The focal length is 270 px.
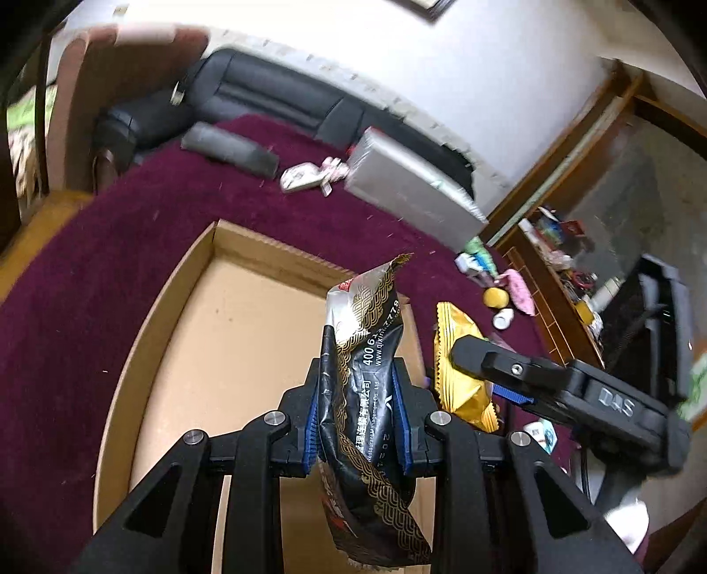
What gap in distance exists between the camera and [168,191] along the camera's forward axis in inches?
8.79

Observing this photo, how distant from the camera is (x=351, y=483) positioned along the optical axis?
7.1cm

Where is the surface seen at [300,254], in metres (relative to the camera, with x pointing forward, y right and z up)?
(0.224, -0.046, 0.038)

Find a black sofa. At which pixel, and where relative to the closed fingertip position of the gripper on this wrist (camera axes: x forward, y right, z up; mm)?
(274, 97), offset (892, -394, 1027)

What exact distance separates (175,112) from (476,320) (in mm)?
1376

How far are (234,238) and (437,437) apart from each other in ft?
0.665

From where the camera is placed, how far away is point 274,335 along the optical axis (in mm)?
204

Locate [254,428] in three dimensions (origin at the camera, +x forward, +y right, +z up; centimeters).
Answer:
(7.1, -3.0, -3.9)

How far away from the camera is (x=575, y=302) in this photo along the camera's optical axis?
0.879 m

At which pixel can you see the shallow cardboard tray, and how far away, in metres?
(239,247), 0.211 metres

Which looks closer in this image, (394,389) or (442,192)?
(394,389)

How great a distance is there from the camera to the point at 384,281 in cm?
11.7

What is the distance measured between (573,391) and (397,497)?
0.074m

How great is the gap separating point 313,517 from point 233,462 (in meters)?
0.113

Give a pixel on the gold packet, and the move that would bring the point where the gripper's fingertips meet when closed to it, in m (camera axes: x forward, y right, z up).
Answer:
(458, 332), offset (0.016, 0.059, 0.016)

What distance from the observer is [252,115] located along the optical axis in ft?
1.559

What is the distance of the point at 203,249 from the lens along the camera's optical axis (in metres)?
0.185

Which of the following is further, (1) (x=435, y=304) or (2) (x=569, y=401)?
(1) (x=435, y=304)

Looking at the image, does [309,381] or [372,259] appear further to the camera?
[372,259]

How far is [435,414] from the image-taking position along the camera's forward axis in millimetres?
78
